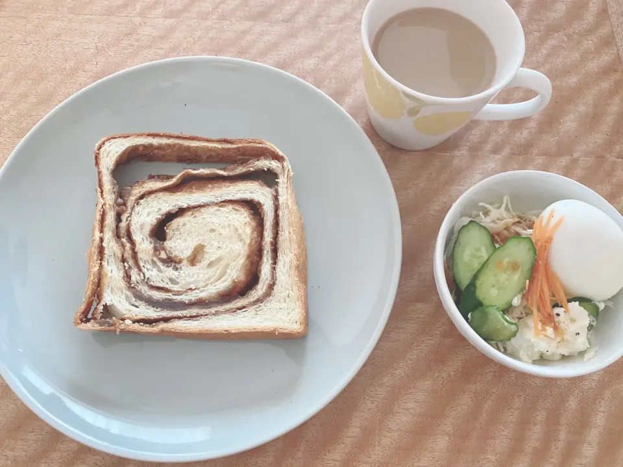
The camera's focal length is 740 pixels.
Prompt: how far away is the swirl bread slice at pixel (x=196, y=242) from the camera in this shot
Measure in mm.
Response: It's 423 millimeters away.

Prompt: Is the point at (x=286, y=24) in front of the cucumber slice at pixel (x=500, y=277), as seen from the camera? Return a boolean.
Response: False

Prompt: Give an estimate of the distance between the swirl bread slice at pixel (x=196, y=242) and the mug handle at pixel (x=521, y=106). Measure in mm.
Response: The distance is about 199 millimeters.

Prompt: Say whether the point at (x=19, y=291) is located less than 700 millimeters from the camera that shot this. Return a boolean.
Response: True

